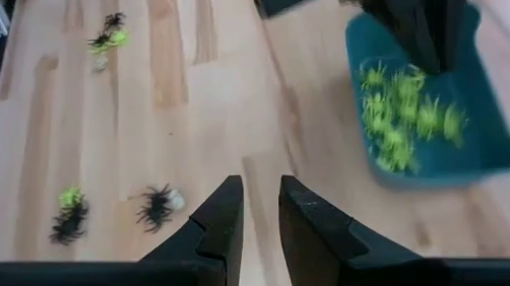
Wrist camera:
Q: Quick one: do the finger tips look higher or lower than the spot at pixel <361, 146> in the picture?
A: The finger tips are lower in the picture.
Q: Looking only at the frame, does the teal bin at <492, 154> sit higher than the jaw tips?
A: Yes.
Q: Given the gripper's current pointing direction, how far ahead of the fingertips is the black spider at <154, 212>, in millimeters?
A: About 171 mm.
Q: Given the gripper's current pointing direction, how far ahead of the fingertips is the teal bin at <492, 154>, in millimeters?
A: About 127 mm.
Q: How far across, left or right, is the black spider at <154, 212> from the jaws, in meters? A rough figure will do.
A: Just about 0.09 m left.
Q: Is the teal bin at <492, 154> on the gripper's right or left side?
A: The teal bin at <492, 154>? right.
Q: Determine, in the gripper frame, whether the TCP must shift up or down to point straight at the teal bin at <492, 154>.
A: Shift down.
